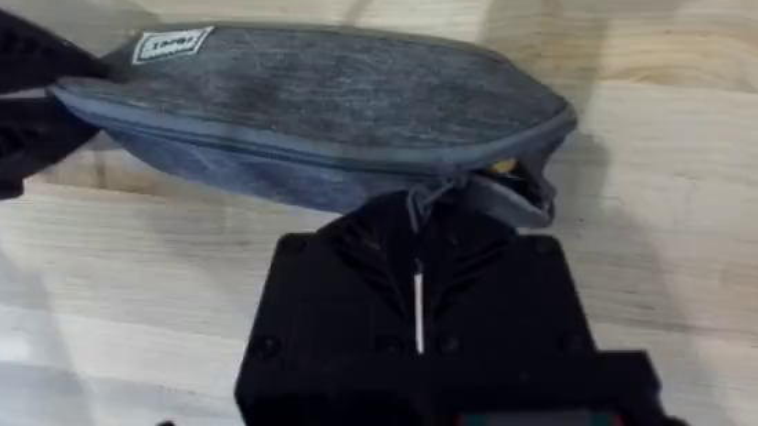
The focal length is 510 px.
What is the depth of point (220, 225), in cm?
30.2
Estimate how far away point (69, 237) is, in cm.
31.7
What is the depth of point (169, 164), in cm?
22.5
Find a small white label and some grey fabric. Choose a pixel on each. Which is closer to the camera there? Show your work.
Small white label: at (167, 44), depth ≈ 23.4 cm
Grey fabric: at (305, 116), depth ≈ 19.7 cm
Depths: 19.7 < 23.4
Closer to the camera: grey fabric
